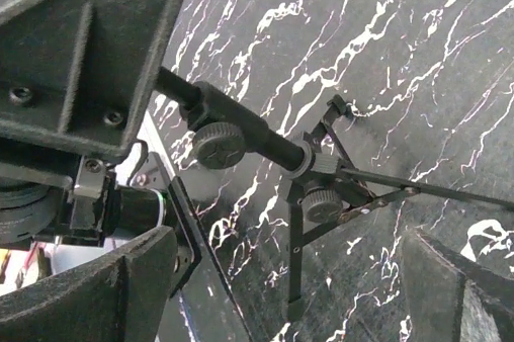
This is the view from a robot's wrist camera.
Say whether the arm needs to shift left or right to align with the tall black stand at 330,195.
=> right
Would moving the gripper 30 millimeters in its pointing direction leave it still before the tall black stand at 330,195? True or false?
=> true
